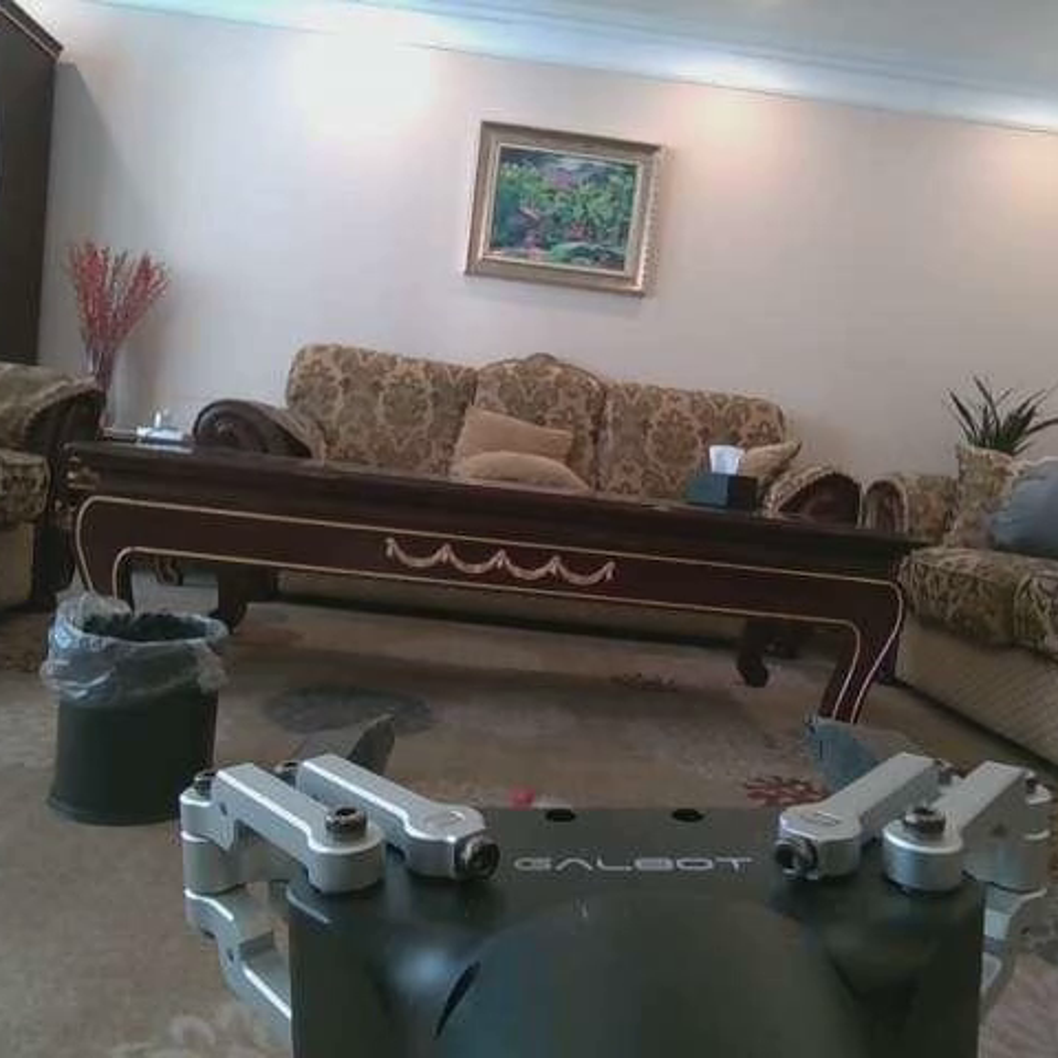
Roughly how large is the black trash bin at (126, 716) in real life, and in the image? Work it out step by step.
Physical size ≈ 33.3 cm
Edges: (110, 824), (142, 612)
Size in pixels = √((142 - 110)² + (824 - 612)²) = 214 px
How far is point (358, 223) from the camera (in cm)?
374.8
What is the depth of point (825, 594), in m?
1.77
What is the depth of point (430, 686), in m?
2.10
